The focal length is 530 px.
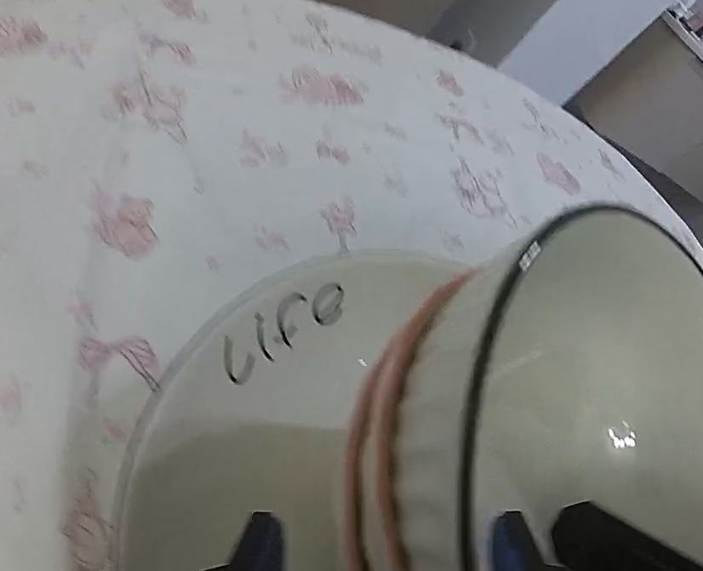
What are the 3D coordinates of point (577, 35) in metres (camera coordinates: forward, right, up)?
(1.102, 0.529, 0.644)

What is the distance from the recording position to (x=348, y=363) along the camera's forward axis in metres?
0.175

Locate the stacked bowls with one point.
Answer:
[474,496]

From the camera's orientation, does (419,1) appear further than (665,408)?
Yes

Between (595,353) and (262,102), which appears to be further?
(262,102)

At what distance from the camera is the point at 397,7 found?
99.3 cm

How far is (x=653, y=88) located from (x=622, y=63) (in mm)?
107

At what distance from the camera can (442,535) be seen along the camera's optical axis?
0.066m

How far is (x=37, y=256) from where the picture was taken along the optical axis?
0.175m

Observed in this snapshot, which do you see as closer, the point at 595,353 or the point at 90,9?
the point at 595,353

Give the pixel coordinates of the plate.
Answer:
[253,411]

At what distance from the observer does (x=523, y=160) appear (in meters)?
0.369

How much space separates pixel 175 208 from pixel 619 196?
15.05 inches

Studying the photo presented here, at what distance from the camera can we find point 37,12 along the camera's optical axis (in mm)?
247

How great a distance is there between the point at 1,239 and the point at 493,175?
0.285 m

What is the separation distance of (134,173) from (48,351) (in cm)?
9.0

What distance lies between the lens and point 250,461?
0.471 ft

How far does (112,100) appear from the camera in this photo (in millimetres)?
231

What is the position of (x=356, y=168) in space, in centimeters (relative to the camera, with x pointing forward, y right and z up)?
(27.6, 0.2, 6.3)
